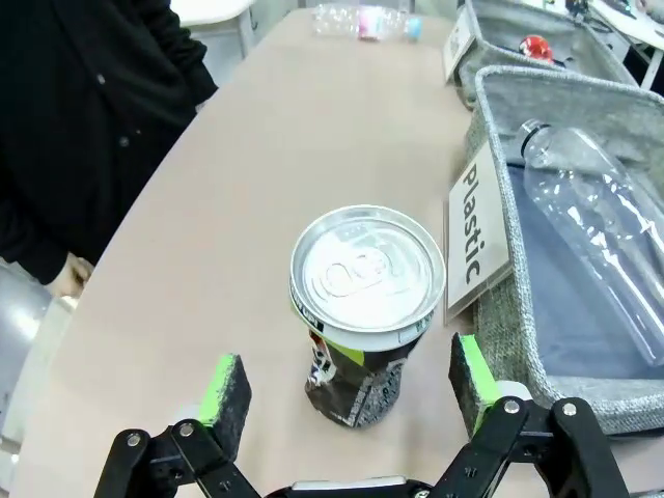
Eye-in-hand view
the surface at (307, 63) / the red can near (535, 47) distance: 340 mm
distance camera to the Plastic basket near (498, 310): 194 mm
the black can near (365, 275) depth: 125 mm
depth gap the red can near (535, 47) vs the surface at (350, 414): 251 mm
